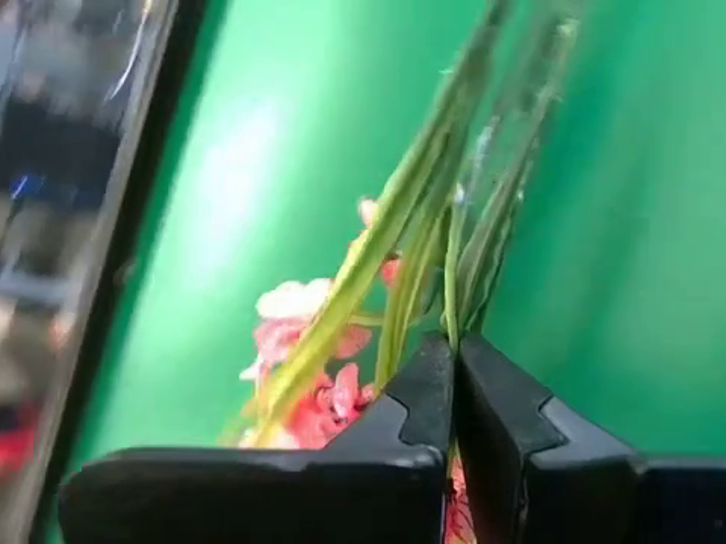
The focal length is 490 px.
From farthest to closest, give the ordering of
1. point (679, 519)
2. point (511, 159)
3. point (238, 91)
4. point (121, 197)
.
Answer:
1. point (121, 197)
2. point (238, 91)
3. point (511, 159)
4. point (679, 519)

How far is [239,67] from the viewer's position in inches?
10.30

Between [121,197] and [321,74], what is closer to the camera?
[321,74]

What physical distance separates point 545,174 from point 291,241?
0.111 m

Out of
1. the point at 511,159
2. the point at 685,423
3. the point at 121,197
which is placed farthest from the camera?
the point at 121,197

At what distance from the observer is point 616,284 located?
12.0cm

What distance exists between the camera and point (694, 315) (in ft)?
0.353

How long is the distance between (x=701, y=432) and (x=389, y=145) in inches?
5.17

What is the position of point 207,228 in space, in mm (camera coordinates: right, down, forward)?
(-79, -22, 258)

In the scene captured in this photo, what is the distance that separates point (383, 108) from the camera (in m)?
0.186

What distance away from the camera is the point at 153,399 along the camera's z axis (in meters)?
0.267

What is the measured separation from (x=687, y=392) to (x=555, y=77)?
89 mm

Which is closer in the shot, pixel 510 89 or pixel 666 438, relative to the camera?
pixel 666 438

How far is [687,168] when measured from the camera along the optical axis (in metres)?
0.114

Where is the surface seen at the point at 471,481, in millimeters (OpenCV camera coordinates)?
(20, 39, 89)

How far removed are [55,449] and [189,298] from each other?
0.540 feet

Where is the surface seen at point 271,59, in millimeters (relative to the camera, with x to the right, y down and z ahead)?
(-44, -104, 243)

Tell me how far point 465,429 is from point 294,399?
64 mm

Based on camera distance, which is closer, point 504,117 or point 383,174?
point 504,117

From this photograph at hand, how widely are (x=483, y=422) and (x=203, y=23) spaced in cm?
30.2

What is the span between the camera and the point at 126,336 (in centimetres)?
29.9

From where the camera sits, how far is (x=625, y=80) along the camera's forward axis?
12.7cm

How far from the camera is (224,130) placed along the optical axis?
0.261 metres
